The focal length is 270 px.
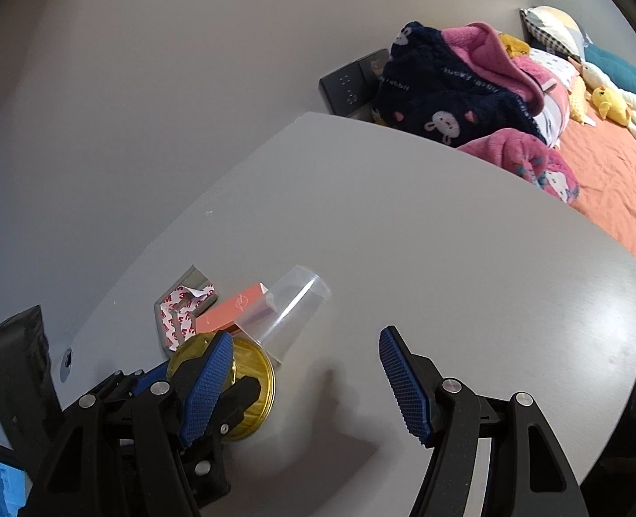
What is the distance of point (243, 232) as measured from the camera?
0.884 feet

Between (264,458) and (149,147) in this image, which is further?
(149,147)

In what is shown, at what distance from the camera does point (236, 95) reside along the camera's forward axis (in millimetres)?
308

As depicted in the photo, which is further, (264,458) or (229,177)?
(229,177)

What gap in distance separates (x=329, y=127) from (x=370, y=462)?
36.1 centimetres

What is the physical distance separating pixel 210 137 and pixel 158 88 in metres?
0.104

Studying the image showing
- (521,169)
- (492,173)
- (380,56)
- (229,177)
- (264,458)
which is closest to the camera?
(264,458)

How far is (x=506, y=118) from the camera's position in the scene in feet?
0.837

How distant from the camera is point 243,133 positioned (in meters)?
0.347

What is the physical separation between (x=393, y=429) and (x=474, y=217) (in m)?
0.161

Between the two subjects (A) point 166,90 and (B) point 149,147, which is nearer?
(A) point 166,90

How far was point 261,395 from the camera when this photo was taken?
155mm

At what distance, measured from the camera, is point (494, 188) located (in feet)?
0.621

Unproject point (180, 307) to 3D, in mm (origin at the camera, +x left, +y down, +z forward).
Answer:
(115, 41, 203)

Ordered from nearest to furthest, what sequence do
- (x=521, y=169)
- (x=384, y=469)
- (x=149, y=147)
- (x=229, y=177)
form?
(x=384, y=469) < (x=521, y=169) < (x=149, y=147) < (x=229, y=177)

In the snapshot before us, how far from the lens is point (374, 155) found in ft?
0.870

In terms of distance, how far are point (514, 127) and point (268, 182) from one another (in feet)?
1.095

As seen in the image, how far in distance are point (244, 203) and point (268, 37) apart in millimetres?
250

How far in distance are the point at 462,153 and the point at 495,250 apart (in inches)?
4.53

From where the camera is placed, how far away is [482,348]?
0.133 metres

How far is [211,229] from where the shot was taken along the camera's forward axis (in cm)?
29.6

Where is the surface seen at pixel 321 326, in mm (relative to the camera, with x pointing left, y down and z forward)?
(-3, 47, 182)

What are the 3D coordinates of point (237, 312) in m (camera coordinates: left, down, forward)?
(0.059, 0.039, 0.188)
